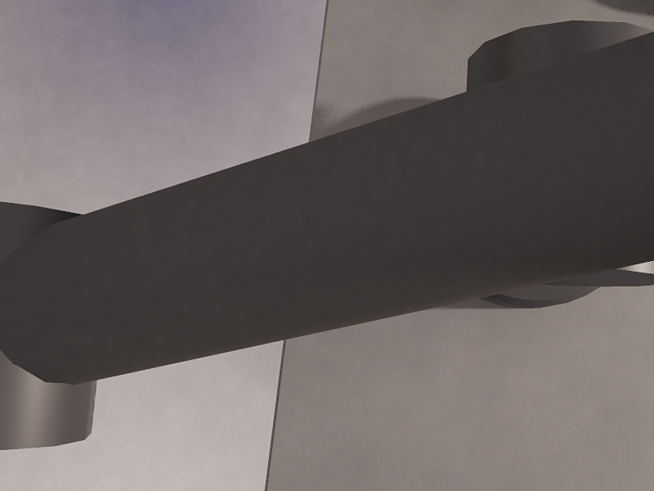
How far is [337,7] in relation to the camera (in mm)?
498

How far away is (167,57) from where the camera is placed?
139.1 cm

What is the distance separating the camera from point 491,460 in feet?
1.49

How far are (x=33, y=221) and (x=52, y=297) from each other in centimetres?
4.6

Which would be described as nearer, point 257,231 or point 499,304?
point 257,231

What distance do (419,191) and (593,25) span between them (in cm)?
13.9

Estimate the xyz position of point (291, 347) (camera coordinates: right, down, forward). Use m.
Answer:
(-0.023, 0.067, 0.471)

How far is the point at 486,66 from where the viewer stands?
13.73 inches

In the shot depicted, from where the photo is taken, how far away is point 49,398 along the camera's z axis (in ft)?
1.10

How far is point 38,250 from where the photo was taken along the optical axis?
32.0 cm

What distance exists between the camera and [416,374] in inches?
18.24

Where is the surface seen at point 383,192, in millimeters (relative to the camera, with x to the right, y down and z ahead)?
(20, -19, 254)

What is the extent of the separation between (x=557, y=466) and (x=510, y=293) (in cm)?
11.7

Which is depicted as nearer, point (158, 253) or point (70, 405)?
point (158, 253)

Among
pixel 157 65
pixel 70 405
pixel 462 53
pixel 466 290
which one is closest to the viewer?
pixel 466 290

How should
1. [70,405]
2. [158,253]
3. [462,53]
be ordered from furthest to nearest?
[462,53], [70,405], [158,253]

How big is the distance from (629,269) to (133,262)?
0.21 meters

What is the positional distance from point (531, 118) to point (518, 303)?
214mm

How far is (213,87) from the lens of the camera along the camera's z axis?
137.7 cm

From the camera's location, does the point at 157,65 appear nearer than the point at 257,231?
No

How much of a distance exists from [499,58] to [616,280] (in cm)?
12.4

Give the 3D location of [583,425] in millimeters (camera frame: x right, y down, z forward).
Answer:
(162, 114, 452)

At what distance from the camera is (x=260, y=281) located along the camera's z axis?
27.5cm
